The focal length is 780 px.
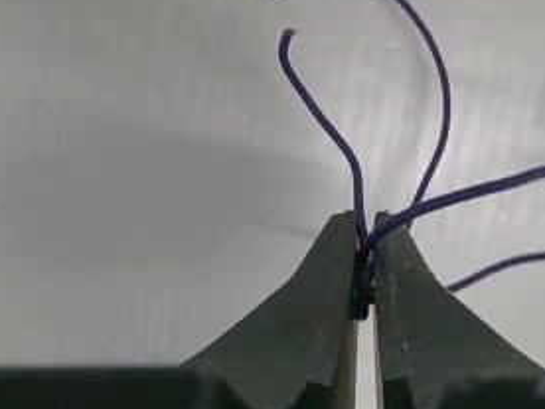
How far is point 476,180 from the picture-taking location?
0.655ft

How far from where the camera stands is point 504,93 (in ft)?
0.644

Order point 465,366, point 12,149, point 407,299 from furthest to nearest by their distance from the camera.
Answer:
point 12,149 > point 407,299 > point 465,366

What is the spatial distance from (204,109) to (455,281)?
0.260 feet

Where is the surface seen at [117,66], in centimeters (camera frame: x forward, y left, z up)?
(19.1, 3.8, 3.3)

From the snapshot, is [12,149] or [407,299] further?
[12,149]

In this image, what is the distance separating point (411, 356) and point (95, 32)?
0.445ft

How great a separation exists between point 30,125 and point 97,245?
1.31 inches

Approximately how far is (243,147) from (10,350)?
7.5 centimetres

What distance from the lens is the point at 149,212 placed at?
19.6 cm

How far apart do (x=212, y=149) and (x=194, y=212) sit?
1.6cm

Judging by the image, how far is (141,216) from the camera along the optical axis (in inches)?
7.74

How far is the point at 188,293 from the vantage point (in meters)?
0.200

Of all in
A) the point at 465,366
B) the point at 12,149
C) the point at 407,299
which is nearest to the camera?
the point at 465,366

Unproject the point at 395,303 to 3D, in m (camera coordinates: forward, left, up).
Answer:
(0.097, -0.015, -0.013)

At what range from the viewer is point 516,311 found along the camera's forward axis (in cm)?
20.6

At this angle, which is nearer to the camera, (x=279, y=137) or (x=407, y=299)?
(x=407, y=299)

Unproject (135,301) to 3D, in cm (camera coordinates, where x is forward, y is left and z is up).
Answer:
(20.0, 3.5, -2.4)

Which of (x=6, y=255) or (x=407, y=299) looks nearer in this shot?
(x=407, y=299)

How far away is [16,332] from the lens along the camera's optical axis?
199 mm

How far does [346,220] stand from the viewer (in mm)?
140

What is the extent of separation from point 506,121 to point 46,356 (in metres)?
0.130

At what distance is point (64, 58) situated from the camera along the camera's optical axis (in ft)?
0.622
